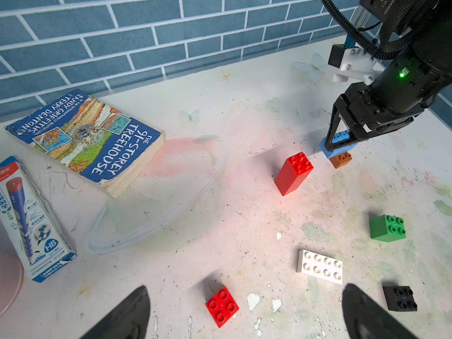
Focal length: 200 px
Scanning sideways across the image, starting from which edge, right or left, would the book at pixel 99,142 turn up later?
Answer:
right
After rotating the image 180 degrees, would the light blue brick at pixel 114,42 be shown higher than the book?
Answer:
no
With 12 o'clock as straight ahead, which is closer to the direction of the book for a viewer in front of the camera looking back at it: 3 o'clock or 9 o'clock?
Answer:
3 o'clock
